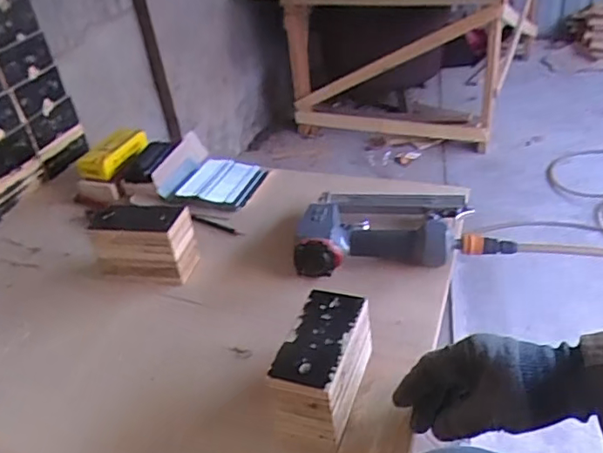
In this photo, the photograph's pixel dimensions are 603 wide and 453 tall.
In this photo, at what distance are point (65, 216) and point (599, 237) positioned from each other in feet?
4.228

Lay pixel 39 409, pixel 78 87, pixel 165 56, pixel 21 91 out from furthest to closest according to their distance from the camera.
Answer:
pixel 165 56, pixel 78 87, pixel 21 91, pixel 39 409

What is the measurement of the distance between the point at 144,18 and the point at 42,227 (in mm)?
789

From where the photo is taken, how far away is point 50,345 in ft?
2.149

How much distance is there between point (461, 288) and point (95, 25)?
3.613 ft

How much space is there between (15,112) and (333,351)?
67.6cm

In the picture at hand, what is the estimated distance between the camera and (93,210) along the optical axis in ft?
2.756

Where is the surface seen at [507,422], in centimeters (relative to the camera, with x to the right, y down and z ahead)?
(16.1, 15.3, 43.3)

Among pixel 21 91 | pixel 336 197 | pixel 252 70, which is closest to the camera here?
pixel 336 197

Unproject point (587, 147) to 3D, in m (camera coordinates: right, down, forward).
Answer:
(0.893, -0.246, 1.730)

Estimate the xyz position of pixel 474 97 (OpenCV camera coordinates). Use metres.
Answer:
(0.654, -0.489, 2.095)

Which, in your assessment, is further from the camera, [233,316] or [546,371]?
[233,316]

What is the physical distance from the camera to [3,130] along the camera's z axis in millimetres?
856

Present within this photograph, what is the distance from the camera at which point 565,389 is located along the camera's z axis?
0.419 m

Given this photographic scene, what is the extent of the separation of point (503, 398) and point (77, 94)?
129.0cm

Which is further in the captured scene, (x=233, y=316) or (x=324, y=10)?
(x=324, y=10)

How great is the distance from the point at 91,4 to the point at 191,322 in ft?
3.056

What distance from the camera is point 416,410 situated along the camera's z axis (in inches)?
19.20

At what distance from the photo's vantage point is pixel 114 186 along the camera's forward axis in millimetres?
877

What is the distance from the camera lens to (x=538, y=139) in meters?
1.773

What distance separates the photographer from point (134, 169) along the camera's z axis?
0.855 meters

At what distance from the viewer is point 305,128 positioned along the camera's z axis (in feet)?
6.101

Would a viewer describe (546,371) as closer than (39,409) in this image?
Yes
